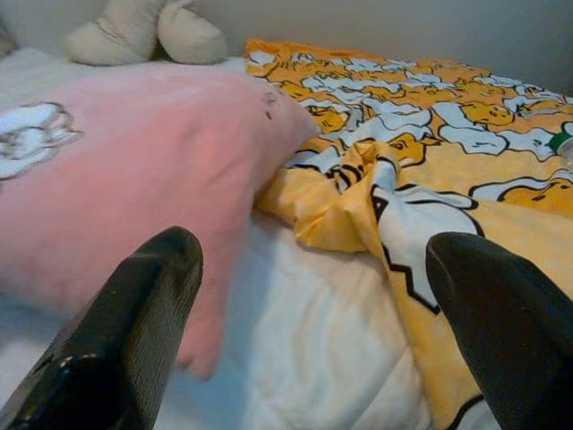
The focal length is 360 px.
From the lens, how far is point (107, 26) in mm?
1048

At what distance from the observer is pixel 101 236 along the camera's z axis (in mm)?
215

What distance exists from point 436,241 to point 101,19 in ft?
4.212

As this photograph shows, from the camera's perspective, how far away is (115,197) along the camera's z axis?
0.748 ft

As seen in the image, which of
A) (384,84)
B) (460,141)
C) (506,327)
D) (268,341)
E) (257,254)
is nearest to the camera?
(506,327)

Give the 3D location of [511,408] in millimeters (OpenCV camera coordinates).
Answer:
(45, 38, 71)

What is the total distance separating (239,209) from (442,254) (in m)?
0.193

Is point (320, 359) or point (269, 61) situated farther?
point (269, 61)

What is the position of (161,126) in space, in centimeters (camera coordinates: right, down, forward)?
(-9.4, -6.8, 27.6)

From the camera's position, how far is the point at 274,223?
374mm

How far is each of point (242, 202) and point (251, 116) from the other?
0.098 m

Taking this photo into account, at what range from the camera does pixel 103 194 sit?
0.228 m

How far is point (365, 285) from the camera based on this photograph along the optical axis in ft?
1.018

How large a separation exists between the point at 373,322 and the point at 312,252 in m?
0.087

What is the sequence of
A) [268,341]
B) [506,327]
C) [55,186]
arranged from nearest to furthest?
[506,327]
[55,186]
[268,341]

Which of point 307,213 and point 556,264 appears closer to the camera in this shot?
point 556,264

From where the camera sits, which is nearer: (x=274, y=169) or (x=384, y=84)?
(x=274, y=169)

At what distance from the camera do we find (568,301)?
0.217 feet

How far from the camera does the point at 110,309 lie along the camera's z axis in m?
0.063

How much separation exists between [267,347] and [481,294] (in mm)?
222

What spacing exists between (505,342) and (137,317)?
0.230 ft

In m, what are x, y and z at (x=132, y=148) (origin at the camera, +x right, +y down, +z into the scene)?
(-0.107, -0.047, 0.255)

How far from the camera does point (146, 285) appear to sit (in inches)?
2.69
